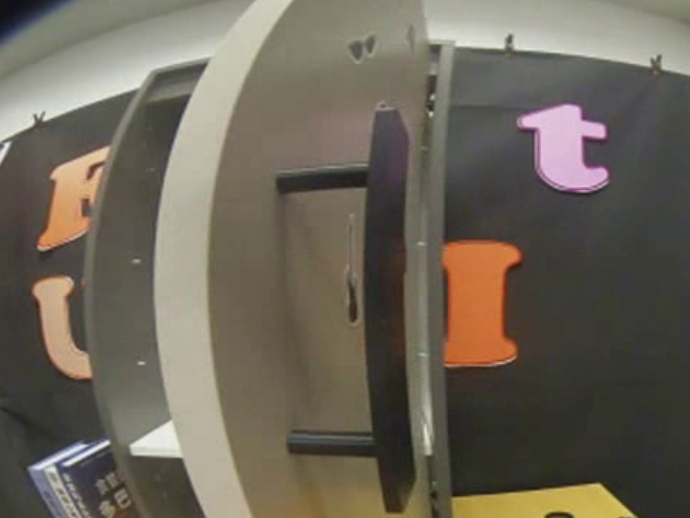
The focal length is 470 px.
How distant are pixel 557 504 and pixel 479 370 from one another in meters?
0.384

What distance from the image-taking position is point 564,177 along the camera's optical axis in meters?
1.019

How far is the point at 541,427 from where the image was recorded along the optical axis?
94.1 centimetres

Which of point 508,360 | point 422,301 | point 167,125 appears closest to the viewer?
point 422,301

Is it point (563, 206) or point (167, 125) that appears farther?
point (563, 206)

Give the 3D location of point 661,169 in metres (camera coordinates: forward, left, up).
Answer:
(0.988, -0.748, 0.308)

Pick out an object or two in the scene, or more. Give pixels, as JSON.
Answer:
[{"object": "cabinet door", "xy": [299, 311]}, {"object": "dark blue books", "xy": [92, 504]}]

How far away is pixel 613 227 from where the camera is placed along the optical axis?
0.980 metres

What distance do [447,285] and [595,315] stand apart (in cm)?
34.8

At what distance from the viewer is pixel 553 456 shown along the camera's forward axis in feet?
3.042

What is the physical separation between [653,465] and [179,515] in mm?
1070

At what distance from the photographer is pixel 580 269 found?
975 mm

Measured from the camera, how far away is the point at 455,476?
3.175 feet

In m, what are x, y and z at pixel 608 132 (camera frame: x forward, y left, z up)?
(1.027, -0.607, 0.399)

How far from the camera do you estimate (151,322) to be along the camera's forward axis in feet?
2.151

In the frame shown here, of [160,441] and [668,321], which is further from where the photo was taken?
[668,321]

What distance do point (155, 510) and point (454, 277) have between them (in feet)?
2.525

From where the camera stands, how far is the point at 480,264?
3.279 feet
